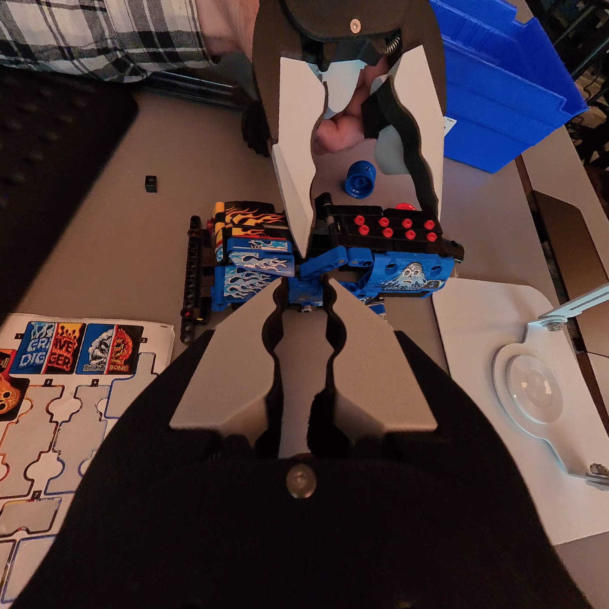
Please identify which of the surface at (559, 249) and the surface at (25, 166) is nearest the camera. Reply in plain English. It's the surface at (25, 166).
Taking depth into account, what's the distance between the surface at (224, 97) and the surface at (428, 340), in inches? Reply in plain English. It's about 12.7 in.
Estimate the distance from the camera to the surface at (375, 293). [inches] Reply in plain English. The surface at (375, 293) sits about 6.4 in away.
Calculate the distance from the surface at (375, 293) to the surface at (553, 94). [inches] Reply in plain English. Somewhere around 12.9 in.
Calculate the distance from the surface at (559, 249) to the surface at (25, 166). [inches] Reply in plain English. It comes to 22.5 in.
